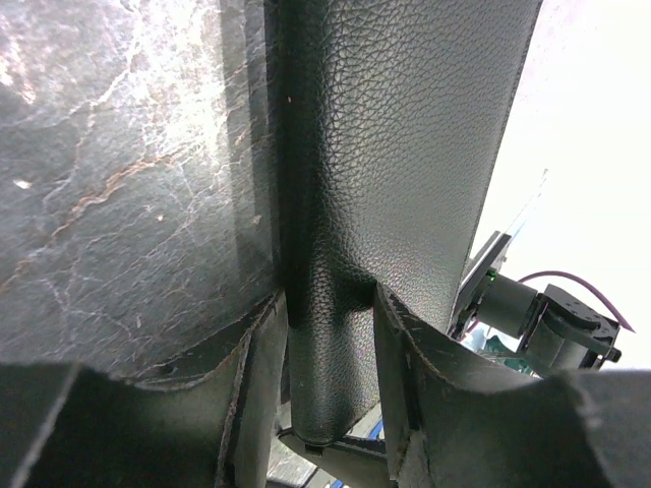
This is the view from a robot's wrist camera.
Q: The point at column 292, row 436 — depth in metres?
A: about 0.198 metres
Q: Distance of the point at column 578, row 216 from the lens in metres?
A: about 0.673 metres
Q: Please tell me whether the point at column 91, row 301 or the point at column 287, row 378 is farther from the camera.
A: the point at column 287, row 378
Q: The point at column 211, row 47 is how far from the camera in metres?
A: about 0.089 metres
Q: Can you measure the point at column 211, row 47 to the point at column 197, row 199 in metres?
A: about 0.037 metres
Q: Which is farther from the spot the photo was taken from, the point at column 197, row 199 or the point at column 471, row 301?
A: the point at column 471, row 301
